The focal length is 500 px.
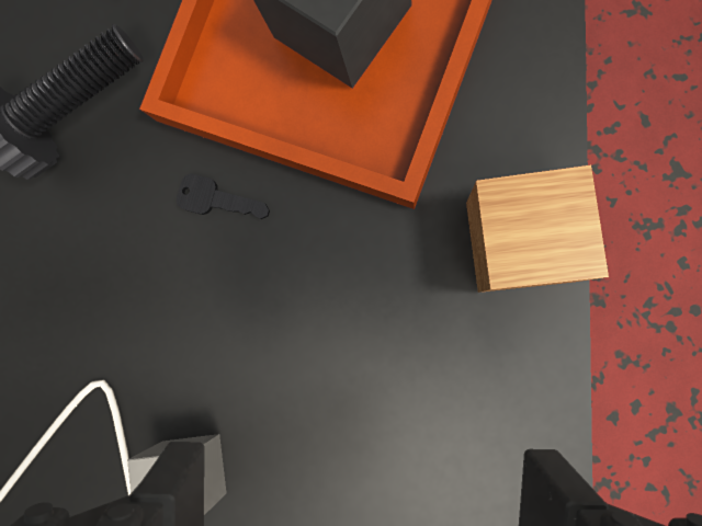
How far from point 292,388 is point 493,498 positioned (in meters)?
0.10

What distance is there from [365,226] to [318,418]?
0.09 m

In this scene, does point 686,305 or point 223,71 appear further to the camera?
point 223,71

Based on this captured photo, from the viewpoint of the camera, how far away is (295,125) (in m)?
0.24

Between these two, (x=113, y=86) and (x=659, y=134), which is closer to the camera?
(x=659, y=134)

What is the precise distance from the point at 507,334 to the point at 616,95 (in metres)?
0.12

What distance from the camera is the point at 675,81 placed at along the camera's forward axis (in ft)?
0.75

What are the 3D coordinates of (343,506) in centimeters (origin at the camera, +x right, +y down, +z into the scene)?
(-0.3, 11.3, 22.9)

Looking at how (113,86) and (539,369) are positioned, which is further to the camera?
(113,86)

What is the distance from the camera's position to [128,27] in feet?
0.87

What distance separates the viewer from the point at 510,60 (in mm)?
236

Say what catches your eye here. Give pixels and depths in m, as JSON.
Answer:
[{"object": "block", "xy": [535, 229], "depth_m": 0.187}, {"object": "tray", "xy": [313, 103], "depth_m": 0.245}]

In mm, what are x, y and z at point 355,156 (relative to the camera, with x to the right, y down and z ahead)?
(2, -51, 240)

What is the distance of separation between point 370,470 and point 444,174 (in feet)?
0.47

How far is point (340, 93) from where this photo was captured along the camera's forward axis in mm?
243

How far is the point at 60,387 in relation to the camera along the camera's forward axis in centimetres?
25.4

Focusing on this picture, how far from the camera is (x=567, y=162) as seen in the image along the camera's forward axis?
22.9 centimetres

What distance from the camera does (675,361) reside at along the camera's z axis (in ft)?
0.71
